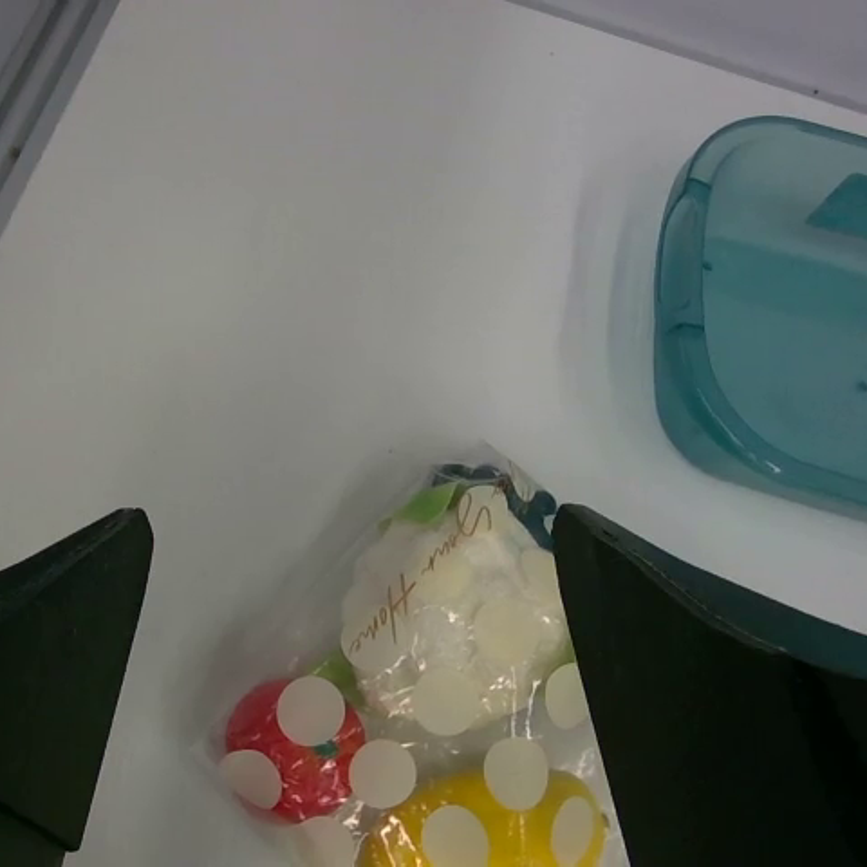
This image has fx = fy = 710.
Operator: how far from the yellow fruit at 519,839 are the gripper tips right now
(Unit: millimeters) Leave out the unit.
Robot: 220
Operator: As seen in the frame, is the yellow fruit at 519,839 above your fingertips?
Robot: no
